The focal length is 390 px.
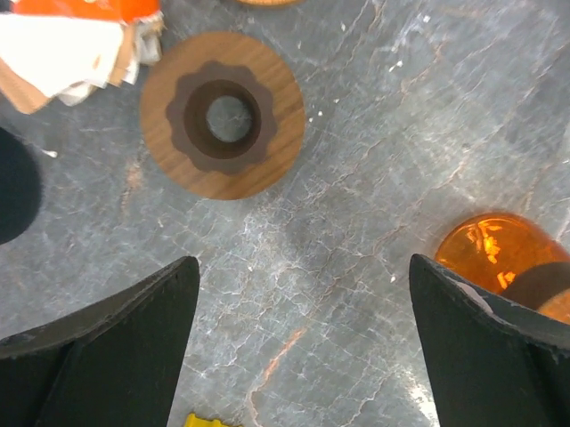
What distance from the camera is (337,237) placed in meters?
0.279

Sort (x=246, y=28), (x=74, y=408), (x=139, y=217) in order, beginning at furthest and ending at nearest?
(x=139, y=217)
(x=246, y=28)
(x=74, y=408)

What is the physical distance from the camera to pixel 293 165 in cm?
26.7

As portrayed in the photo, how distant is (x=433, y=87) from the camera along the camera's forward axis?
25.1cm

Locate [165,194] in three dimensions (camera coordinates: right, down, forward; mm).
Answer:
(-84, -13, 275)

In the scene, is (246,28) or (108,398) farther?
(246,28)

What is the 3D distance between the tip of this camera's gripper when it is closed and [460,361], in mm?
68

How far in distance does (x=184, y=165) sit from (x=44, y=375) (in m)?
0.188

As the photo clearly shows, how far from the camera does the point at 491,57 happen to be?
24.5cm

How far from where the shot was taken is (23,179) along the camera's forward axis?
26.4cm

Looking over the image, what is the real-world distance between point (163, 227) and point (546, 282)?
9.43 inches

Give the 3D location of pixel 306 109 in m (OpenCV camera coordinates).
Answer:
(0.015, -0.069, 0.258)

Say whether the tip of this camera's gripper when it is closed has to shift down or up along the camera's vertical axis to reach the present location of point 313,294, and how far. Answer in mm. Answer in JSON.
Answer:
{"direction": "down", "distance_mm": 43}

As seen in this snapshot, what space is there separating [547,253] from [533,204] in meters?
0.066

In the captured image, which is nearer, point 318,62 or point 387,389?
point 318,62

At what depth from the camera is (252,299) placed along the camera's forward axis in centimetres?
29.3

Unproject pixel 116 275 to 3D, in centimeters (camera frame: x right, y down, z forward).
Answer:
(-12.4, 4.6, 29.1)

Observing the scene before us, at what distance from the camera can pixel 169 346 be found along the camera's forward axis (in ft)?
0.390

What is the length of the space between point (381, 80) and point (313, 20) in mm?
58

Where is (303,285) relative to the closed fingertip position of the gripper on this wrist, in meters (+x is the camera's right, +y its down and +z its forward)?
(0.007, 0.035, 0.140)

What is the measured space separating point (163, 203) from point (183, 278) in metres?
0.156

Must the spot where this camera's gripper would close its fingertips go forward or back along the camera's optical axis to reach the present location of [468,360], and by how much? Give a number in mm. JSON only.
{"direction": "back", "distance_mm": 57}

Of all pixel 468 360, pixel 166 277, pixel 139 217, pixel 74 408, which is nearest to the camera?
pixel 74 408

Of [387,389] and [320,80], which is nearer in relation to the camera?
[320,80]

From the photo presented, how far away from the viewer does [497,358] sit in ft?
0.256

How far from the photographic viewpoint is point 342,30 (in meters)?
0.244

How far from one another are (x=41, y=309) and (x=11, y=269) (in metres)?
0.036
